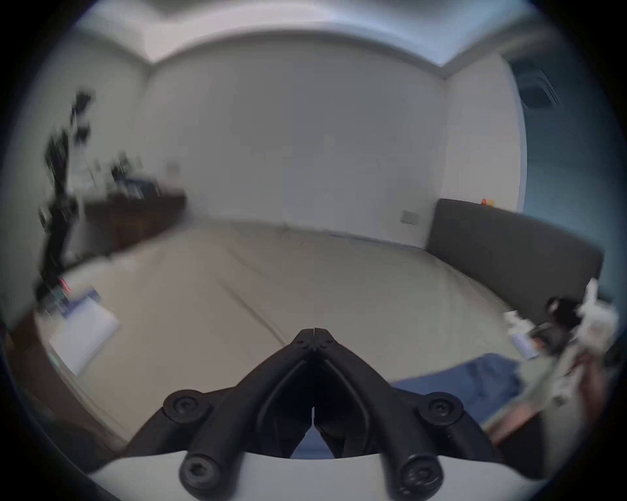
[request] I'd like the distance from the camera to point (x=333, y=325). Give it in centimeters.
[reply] Roughly 46.5 centimeters.
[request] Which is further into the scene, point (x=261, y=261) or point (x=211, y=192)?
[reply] Point (x=211, y=192).
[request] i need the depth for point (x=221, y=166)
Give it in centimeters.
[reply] Roughly 131.4 centimeters.
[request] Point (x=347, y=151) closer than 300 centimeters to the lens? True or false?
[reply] True.
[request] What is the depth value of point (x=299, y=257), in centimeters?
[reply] Roughly 90.5 centimeters.
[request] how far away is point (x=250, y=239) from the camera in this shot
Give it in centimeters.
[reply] Roughly 105.3 centimeters.
